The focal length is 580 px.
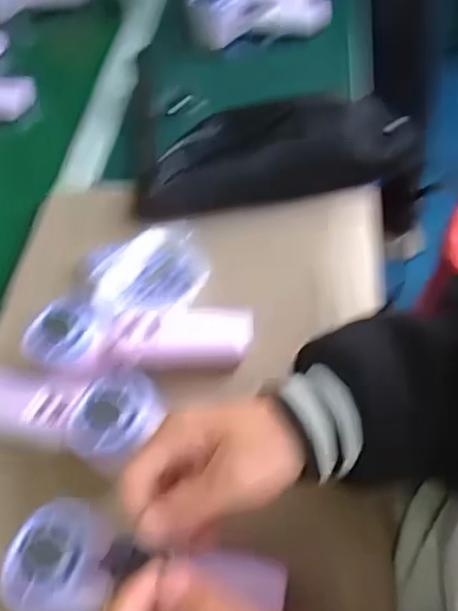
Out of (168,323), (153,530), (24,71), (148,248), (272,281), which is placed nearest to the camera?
(153,530)

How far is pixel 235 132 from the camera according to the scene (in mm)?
596

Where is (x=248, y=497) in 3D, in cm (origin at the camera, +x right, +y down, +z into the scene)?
(1.1, 10.3, 31.4)

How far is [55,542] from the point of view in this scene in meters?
0.363

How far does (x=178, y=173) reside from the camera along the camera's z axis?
23.86 inches

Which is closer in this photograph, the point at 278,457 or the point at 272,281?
the point at 278,457

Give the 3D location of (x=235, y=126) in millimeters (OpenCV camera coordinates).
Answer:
(7, -182, 594)

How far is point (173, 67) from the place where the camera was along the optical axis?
2.742ft

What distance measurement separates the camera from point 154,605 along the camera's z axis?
280 mm

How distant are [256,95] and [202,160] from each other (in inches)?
17.88

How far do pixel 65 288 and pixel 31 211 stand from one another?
0.832ft

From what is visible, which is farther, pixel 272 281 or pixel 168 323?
pixel 272 281

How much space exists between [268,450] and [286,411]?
0.085 feet

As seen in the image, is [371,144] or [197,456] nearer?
[197,456]

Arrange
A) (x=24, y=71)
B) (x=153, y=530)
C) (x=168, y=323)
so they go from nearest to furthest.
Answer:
1. (x=153, y=530)
2. (x=168, y=323)
3. (x=24, y=71)

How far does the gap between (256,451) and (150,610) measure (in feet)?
0.303

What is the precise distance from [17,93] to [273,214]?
38.6 cm

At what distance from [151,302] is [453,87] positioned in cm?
166.1

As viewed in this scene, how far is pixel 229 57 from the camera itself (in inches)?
32.67

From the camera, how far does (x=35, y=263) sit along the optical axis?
1.924 ft

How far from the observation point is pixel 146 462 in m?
0.328

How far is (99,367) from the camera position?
1.511 feet

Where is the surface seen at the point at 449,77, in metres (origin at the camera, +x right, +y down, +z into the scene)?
(0.685, -0.708, 1.776)
